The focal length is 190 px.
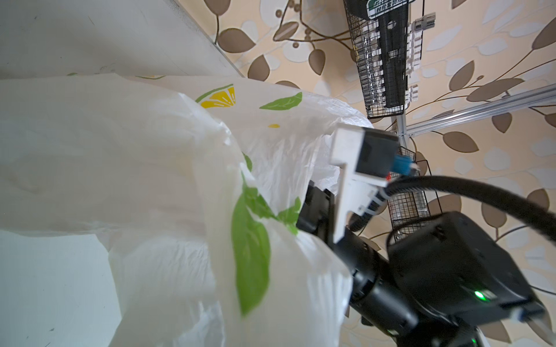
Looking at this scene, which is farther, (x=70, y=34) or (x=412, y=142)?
(x=412, y=142)

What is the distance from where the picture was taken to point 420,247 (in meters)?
0.143

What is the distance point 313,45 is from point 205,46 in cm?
29.1

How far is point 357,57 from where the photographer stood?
0.403 metres

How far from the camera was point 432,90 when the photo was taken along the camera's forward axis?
26.02 inches

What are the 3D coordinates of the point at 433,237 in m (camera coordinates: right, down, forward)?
(0.112, 0.043, 0.139)

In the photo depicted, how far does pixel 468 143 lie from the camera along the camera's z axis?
0.726 meters

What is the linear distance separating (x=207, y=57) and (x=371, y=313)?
562 millimetres

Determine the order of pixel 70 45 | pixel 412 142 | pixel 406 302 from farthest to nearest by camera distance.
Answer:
pixel 412 142, pixel 70 45, pixel 406 302

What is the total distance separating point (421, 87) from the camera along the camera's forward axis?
0.650m

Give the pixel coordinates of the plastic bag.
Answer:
(151, 156)

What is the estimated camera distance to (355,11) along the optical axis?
1.112 ft

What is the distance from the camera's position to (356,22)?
0.352 meters

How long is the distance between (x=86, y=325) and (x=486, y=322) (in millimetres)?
391

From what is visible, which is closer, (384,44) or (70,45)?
(70,45)

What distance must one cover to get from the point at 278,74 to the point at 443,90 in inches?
22.27

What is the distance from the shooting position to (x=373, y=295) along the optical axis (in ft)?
0.527

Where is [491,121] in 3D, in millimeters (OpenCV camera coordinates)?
(786, -179, 708)
